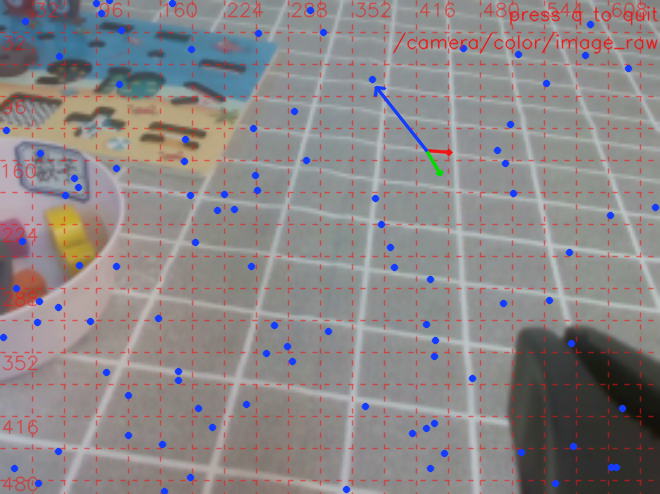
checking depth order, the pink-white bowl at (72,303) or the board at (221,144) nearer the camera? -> The pink-white bowl.
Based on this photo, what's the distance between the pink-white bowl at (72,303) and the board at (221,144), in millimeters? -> 166 mm.
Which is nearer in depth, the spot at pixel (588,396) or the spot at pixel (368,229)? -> The spot at pixel (588,396).
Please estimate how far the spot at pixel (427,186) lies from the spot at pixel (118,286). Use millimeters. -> 177 mm.
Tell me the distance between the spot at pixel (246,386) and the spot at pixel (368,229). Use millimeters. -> 115 mm.
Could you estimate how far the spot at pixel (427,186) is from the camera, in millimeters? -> 357 mm.
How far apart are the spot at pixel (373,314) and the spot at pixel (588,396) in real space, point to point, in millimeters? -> 196 mm.
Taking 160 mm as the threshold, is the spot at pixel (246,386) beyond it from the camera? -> Yes.
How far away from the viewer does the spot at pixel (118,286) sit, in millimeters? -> 284 mm.
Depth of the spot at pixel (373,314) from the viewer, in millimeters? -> 282 mm.
